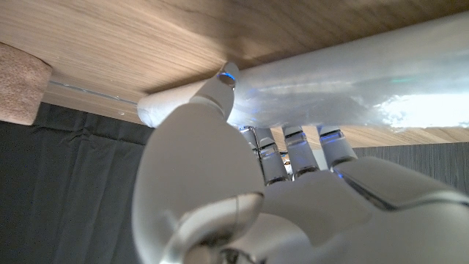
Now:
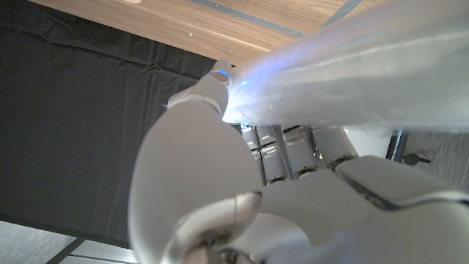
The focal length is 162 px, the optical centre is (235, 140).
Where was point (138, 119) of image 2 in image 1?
[57, 195]
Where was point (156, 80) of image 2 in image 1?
[85, 147]
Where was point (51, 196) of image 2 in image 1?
out of view
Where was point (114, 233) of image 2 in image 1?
out of view
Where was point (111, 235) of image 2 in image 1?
out of view
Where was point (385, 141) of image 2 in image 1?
hidden
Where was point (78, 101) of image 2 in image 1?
out of view
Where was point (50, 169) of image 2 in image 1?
out of view
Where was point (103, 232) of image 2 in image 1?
out of view
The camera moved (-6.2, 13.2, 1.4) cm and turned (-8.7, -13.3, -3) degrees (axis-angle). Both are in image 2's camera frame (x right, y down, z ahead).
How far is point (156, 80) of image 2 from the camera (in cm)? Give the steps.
Match in image 1: (85, 147)
Lens distortion: small, but non-square pixels can throw off triangulation
Estimated depth ≈ 67.2 cm
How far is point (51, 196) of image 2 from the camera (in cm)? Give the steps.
Match in image 1: out of view, so can't triangulate
Estimated depth ≈ 73.6 cm
